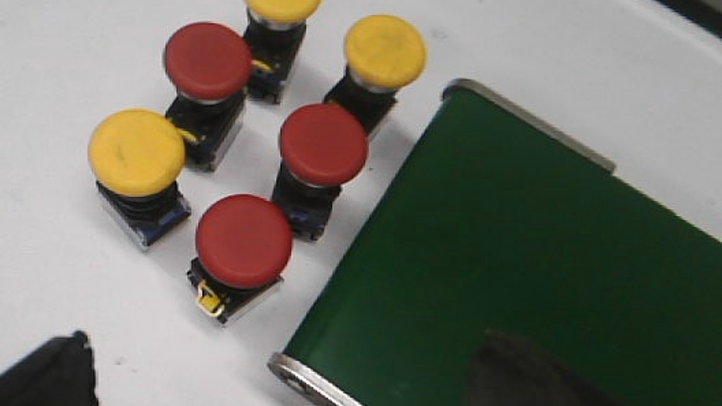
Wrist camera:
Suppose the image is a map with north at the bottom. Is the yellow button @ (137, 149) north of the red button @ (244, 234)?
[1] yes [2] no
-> 2
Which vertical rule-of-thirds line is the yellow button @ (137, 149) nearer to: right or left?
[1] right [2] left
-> 2
